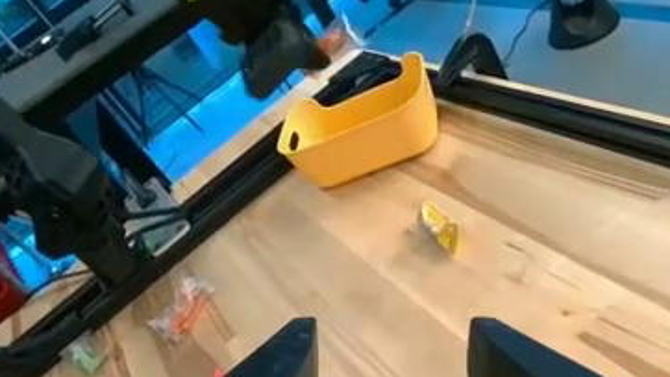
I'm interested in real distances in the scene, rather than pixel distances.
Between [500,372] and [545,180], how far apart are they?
1.318ft

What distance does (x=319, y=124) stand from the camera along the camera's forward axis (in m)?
0.651

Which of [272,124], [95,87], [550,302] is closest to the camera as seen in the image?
[550,302]

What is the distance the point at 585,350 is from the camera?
0.337 meters

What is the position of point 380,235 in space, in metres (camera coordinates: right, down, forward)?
(0.039, 0.041, 0.512)

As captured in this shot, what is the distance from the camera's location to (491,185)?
48.9cm

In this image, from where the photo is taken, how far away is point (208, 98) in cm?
357.9

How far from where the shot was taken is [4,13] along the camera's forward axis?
3.040 metres

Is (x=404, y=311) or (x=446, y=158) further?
(x=446, y=158)

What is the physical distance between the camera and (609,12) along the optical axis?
2.187 m

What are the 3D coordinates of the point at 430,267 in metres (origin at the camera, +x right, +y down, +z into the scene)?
(0.072, 0.060, 0.453)

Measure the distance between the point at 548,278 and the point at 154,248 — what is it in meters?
0.429

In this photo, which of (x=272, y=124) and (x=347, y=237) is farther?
(x=272, y=124)

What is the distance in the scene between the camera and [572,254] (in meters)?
0.394

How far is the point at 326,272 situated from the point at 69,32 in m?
0.876

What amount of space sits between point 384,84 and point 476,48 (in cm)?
9.9

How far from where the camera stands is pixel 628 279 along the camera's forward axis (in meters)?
0.358

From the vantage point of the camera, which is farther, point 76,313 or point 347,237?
point 76,313

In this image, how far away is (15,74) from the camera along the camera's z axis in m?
1.161

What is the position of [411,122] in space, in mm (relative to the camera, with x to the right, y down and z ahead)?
(70, -59, 554)

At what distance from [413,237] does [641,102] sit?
5.183ft

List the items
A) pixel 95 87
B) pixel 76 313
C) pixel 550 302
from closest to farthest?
pixel 550 302, pixel 76 313, pixel 95 87

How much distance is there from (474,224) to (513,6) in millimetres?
2467
